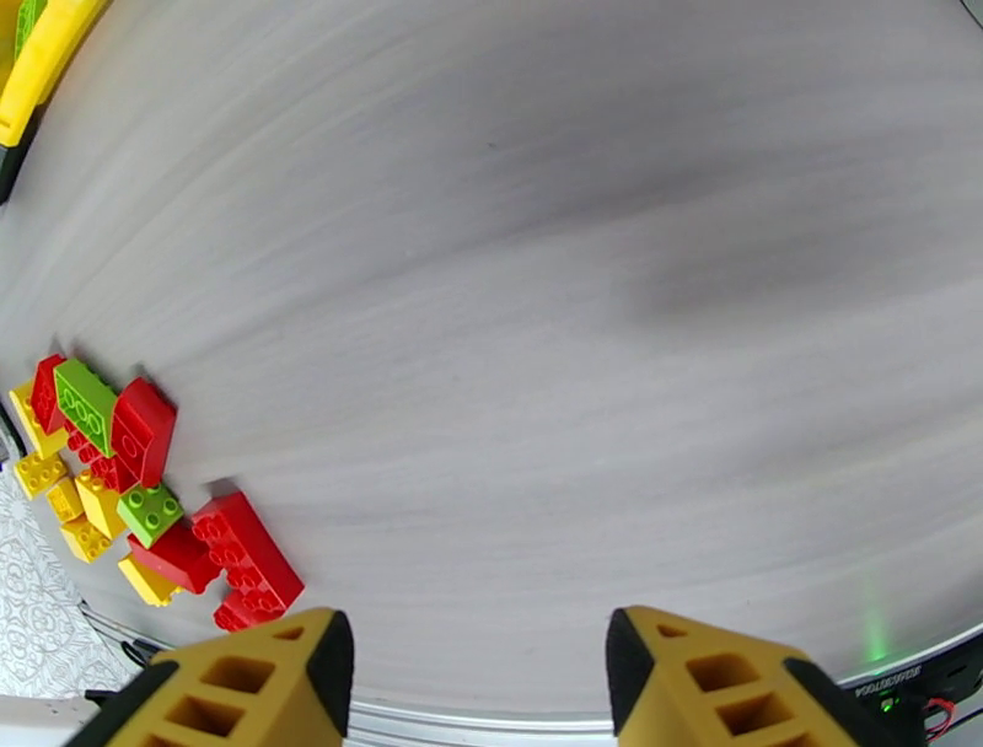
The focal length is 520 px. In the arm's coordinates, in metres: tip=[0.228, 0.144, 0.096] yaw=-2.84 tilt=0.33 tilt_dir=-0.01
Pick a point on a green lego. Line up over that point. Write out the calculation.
Green lego: pixel (86, 401)
Where the gripper would land: (577, 435)
Offset right in the image ≈ -0.261 m
Offset up in the image ≈ -0.013 m, after correcting for the viewing angle (in raw pixels, the point is above the landing spot)
Image right, in the arm's axes = (cos(yaw), sin(yaw)) = (cos(-2.84), sin(-2.84)) = (-0.955, -0.297)
Image up, in the arm's axes = (-sin(yaw), cos(yaw)) = (0.297, -0.955)
Move = offset right × image right + offset up × image up = -0.261 × (-0.955, -0.297) + (-0.013) × (0.297, -0.955) = (0.245, 0.090) m
New position = tip + move = (0.228, 0.144) + (0.245, 0.090) = (0.473, 0.234) m
Length of the move = √(0.245² + 0.090²) = 0.261 m
Lined up to begin with (within 0.02 m)? 0.261 ≥ 0.02, so no
